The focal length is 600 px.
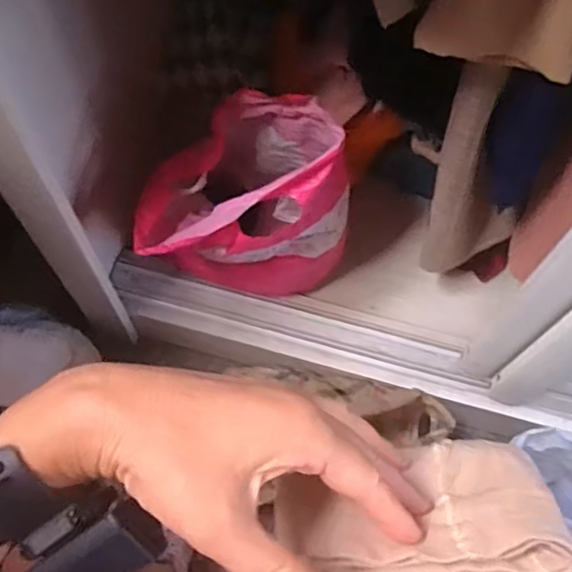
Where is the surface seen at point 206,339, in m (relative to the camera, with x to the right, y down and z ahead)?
(-0.112, 0.076, 0.854)

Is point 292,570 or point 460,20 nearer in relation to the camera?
point 292,570

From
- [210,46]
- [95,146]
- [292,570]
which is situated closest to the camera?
[292,570]

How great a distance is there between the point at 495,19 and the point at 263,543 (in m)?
0.349

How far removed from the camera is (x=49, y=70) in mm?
577

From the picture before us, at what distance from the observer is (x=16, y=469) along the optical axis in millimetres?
243

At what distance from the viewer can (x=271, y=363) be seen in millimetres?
848

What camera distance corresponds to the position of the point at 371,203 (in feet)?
3.236

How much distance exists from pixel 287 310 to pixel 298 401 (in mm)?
584

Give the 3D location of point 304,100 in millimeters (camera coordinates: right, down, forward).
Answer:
(20, -200, 644)

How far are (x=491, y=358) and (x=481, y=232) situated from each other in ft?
0.528

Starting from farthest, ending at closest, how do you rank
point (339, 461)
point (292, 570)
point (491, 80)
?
point (491, 80), point (339, 461), point (292, 570)

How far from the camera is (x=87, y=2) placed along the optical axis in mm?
605

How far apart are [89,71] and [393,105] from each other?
416mm

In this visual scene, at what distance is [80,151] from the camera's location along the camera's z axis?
687 millimetres

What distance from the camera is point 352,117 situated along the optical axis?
812 mm

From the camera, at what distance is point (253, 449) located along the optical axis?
25.3 centimetres

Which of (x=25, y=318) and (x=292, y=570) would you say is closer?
(x=292, y=570)

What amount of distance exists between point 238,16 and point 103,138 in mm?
251

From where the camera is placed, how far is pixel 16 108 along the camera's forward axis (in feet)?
1.765

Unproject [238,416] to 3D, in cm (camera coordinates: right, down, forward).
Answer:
(-2.0, 5.6, 25.8)

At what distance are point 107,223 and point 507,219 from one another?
0.527 meters

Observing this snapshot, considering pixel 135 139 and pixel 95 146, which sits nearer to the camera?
pixel 95 146
